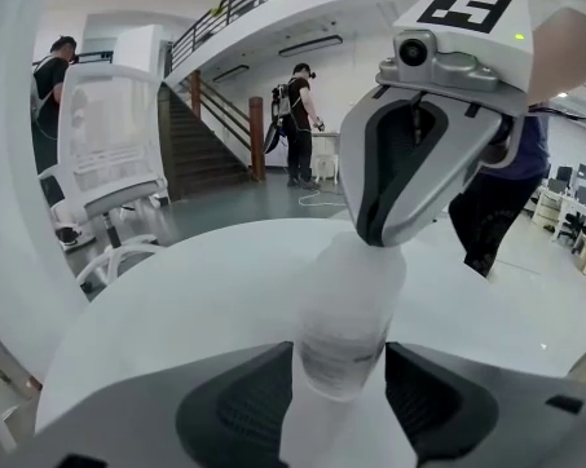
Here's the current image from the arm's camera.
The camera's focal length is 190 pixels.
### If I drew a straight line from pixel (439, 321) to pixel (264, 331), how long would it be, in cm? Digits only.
16.9

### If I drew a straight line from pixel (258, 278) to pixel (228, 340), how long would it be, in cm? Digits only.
8.9

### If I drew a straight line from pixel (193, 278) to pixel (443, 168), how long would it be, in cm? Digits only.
27.4

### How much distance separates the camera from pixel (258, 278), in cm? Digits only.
23.9

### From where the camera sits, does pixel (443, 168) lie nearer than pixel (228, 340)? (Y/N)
Y

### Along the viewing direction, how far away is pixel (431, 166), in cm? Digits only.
7.7

